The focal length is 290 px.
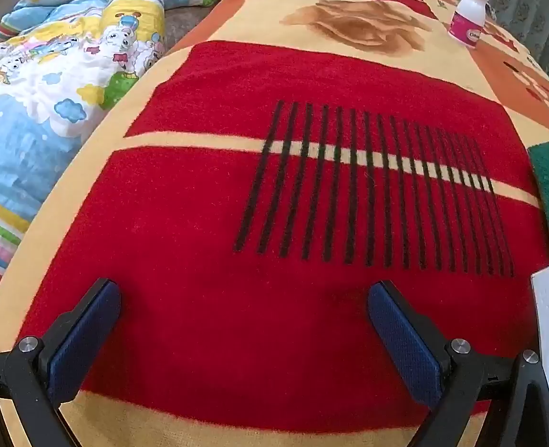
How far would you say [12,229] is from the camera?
26.6cm

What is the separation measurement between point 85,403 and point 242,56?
0.238m

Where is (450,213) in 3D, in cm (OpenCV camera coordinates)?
(9.5, -0.4, 13.9)

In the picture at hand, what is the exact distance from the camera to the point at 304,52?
0.212 metres

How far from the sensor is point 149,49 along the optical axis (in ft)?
1.353

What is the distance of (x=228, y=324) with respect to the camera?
0.337ft

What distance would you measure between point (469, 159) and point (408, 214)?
0.266 ft

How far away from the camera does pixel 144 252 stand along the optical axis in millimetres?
114

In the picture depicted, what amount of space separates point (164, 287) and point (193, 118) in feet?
0.328

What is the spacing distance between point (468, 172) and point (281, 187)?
12.5 centimetres

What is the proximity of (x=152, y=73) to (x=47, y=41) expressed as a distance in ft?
1.682

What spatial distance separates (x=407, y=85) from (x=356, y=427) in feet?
0.761

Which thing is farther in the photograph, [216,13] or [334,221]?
[216,13]

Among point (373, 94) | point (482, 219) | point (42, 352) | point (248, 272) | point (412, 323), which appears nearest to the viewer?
point (42, 352)

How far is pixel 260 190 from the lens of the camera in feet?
0.443

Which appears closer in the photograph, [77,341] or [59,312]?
[77,341]

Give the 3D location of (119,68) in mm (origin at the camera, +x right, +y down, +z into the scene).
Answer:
(-240, -243, 368)

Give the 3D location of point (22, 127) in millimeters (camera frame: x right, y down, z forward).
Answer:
(-346, -128, 279)

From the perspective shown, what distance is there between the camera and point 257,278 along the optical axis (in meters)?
0.113

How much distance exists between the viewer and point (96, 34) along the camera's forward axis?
378 millimetres

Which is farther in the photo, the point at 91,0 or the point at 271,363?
the point at 91,0

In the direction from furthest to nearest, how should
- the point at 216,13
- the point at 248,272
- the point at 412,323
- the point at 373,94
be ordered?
the point at 216,13
the point at 373,94
the point at 248,272
the point at 412,323

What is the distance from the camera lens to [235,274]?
4.45 inches
